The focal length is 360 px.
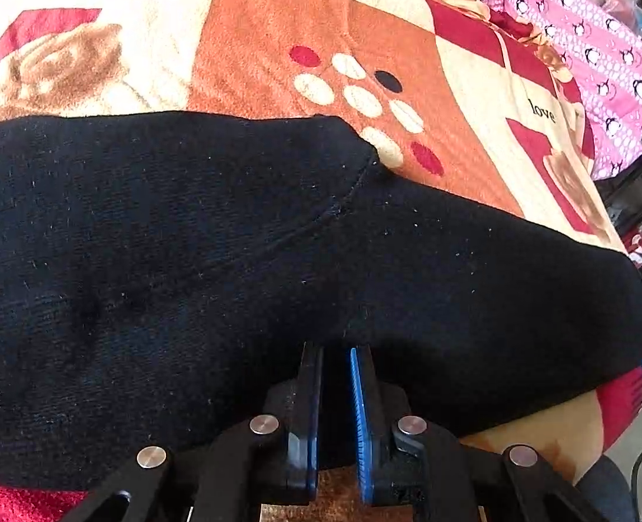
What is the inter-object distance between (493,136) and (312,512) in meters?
0.351

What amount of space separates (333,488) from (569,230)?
30.9cm

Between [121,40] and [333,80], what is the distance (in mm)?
166

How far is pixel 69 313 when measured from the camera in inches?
3.70

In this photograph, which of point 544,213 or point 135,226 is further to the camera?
point 544,213

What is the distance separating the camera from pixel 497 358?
0.494ft

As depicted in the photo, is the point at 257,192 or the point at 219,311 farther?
the point at 257,192

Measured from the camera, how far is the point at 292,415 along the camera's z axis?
0.082m

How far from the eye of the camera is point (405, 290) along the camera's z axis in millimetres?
145

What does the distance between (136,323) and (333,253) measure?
7.6 centimetres

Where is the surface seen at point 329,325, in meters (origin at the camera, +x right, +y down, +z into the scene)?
(0.003, 0.023, 0.128)

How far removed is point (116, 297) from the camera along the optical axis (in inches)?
4.09

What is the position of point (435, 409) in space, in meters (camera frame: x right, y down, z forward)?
(0.046, 0.060, 0.133)

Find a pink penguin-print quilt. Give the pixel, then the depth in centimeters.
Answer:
[573,22], 70.8 centimeters

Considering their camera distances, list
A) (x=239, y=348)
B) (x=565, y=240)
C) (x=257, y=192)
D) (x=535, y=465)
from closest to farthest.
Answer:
1. (x=535, y=465)
2. (x=239, y=348)
3. (x=257, y=192)
4. (x=565, y=240)

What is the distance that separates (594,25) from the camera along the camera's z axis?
0.646m

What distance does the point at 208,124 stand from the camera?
0.483 ft

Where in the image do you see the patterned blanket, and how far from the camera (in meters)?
(278,34), 0.262 meters

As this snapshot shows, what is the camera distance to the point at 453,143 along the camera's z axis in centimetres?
27.5
